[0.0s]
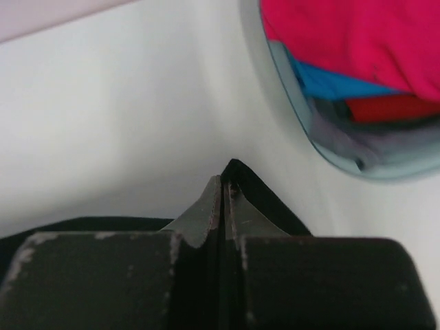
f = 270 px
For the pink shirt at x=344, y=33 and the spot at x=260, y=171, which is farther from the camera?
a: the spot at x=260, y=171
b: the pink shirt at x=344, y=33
a
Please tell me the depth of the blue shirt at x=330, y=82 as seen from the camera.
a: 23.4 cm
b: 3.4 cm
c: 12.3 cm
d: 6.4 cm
a
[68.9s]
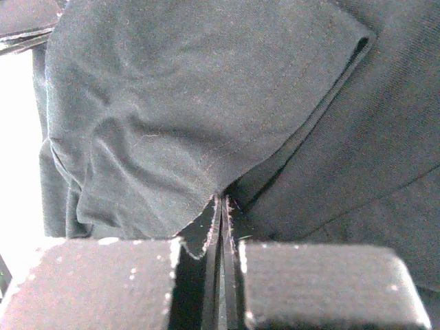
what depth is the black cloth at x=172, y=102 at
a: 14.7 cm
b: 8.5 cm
a
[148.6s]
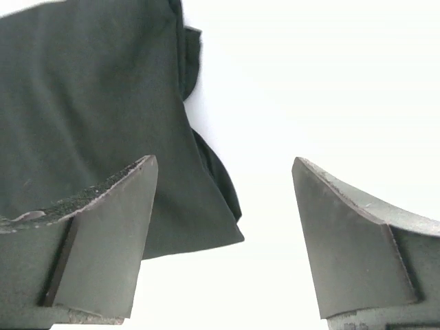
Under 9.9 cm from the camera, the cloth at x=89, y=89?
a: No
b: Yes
a
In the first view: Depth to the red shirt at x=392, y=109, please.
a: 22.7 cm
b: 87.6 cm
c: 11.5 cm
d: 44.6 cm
a
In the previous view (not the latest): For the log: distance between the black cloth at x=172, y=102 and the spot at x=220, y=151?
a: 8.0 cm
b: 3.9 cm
b
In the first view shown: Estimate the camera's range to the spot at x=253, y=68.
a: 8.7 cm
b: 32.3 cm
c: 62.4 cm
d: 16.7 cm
b
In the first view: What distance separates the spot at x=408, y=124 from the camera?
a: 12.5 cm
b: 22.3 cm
b
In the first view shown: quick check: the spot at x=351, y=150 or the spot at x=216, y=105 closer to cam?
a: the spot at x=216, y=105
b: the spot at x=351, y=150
b
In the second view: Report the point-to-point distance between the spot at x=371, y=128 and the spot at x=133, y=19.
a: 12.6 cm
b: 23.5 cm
a
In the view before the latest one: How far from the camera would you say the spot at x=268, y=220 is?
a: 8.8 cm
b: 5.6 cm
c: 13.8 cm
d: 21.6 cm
c
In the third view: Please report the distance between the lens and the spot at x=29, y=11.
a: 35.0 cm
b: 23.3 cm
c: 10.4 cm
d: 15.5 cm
b
